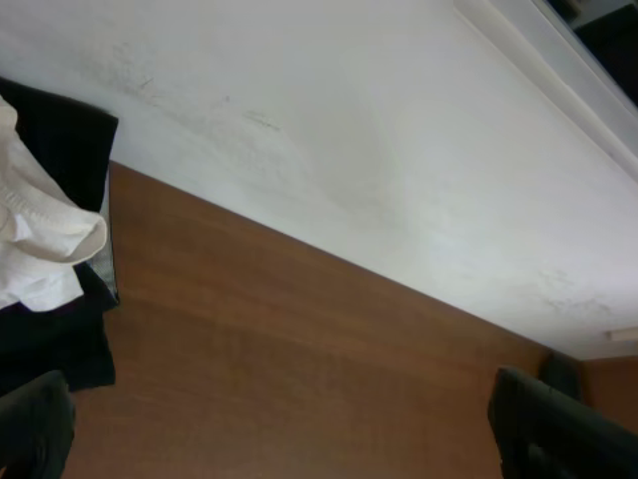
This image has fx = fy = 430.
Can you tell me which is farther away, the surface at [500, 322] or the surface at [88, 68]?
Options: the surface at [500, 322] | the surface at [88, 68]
the surface at [500, 322]
